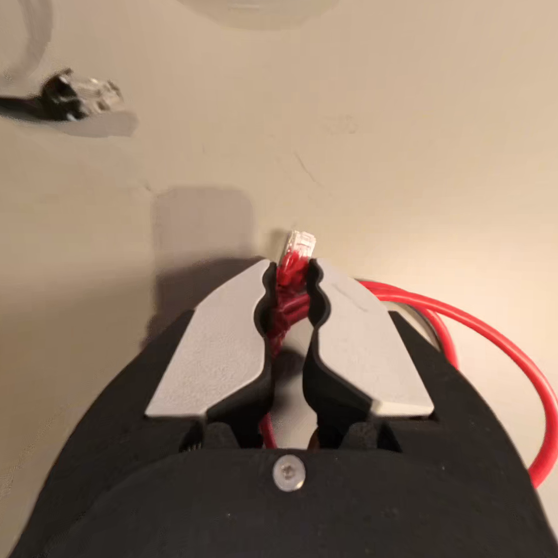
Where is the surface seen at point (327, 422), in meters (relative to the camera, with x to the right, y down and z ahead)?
(0.014, 0.040, 0.076)

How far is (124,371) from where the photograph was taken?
0.08 meters

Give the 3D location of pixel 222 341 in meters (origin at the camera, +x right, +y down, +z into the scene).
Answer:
(-0.016, 0.019, 0.083)

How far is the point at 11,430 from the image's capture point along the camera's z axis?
0.14 m

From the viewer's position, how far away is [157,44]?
0.467 ft

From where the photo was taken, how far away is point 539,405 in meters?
0.17

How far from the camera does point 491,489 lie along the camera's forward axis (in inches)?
1.90

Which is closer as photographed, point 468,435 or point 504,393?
point 468,435

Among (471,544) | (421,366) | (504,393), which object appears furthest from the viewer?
(504,393)

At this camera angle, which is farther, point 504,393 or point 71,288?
point 504,393

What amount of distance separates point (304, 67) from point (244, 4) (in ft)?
0.14

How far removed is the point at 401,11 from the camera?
0.496 feet

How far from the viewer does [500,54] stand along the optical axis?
156 millimetres

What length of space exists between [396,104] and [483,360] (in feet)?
0.52

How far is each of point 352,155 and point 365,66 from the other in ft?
0.16

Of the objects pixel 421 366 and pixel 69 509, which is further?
pixel 421 366

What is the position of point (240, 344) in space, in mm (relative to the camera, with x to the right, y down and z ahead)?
(-11, 19, 82)

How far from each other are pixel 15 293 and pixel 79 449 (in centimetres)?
11.7

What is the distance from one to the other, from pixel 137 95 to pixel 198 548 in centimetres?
17.4

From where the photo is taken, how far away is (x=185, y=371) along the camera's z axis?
0.07 meters

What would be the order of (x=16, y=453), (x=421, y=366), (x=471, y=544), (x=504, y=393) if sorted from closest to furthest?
(x=471, y=544)
(x=421, y=366)
(x=16, y=453)
(x=504, y=393)

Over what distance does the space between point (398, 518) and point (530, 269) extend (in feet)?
0.61

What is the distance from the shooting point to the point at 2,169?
13.7 centimetres
